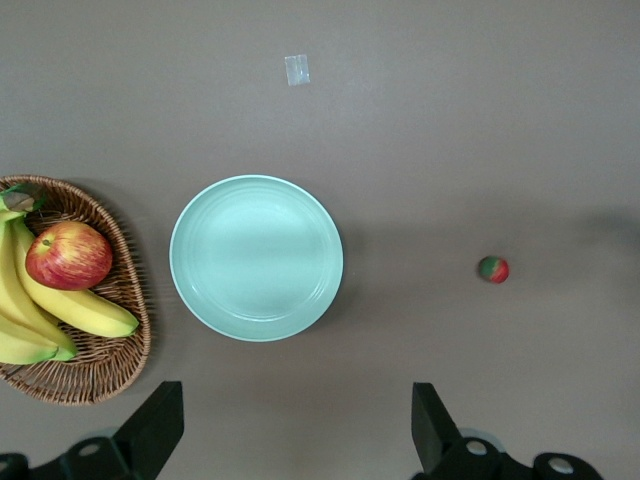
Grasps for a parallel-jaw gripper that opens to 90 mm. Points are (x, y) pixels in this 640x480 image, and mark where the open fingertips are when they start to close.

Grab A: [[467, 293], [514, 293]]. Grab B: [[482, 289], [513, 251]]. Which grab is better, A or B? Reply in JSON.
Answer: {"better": "B", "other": "misses"}

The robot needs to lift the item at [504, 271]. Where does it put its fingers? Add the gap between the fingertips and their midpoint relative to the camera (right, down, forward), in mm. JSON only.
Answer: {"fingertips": [[482, 285], [507, 251]], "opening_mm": 51, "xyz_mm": [208, 30, 468]}

